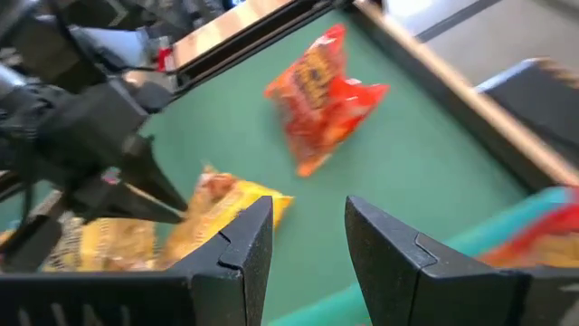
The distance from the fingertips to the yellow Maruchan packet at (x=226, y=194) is 21.8 centimetres.
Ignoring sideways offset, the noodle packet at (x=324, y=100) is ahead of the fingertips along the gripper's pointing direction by 21.2 centimetres.
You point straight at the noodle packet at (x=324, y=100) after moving 2.7 centimetres to the right and 0.7 centimetres up.
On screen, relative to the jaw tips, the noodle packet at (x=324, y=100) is higher.
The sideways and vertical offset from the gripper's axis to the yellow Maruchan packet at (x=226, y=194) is 7.6 centimetres to the left and 8.7 centimetres down.
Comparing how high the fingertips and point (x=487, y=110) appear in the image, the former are lower.
